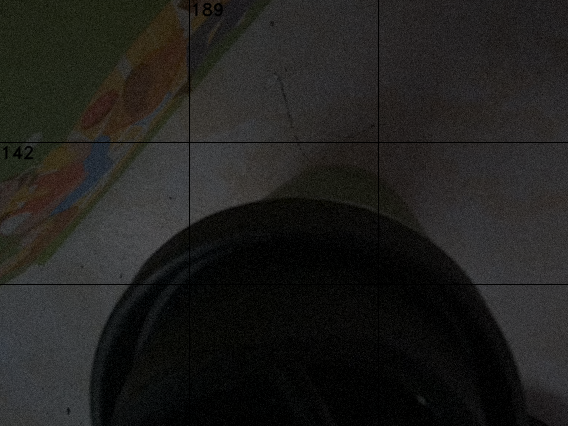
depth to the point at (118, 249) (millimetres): 241
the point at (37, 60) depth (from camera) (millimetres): 108
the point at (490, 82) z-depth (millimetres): 193
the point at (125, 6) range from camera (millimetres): 118
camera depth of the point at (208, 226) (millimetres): 93
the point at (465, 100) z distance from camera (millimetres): 196
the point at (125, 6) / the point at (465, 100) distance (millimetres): 136
